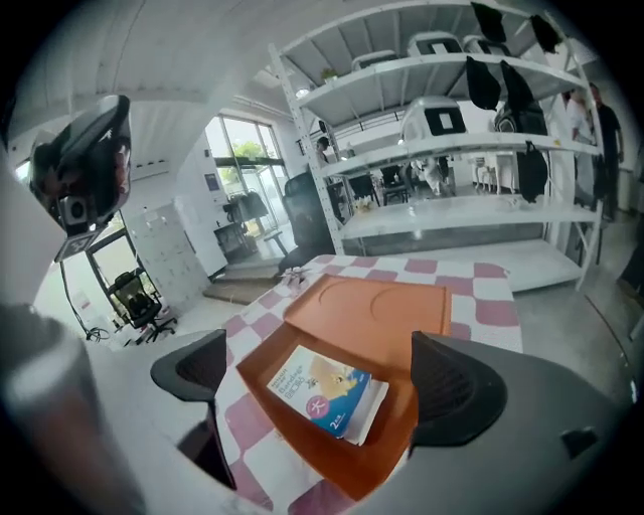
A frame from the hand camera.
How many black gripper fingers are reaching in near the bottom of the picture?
There are two black gripper fingers.
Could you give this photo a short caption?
Robot gripper over a checkered table
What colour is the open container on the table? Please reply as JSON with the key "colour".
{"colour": "orange"}
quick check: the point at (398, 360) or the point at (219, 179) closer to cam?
point at (398, 360)
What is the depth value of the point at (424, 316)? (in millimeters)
172
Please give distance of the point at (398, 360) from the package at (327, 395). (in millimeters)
101
